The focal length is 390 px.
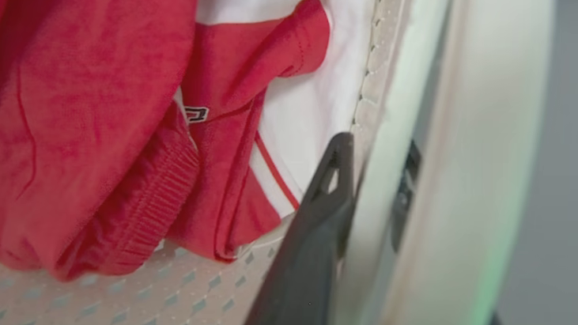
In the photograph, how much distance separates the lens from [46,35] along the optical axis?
22.2cm

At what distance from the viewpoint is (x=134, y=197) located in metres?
0.225

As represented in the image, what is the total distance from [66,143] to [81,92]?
0.028 metres

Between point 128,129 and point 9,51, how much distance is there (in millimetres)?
73

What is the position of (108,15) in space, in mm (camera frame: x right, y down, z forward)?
(-95, -78, 218)

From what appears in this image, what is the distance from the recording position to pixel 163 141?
224mm

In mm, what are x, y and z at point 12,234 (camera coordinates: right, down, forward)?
(-133, 34, 217)

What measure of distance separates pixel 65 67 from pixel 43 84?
1.4 centimetres

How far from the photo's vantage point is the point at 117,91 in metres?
0.223

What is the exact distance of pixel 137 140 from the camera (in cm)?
22.5

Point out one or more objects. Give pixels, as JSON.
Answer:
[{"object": "handle", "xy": [491, 76]}]

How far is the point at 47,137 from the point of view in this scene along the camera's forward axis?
9.01 inches

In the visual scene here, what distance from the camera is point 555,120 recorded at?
0.384 metres

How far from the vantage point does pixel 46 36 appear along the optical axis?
22.2 cm
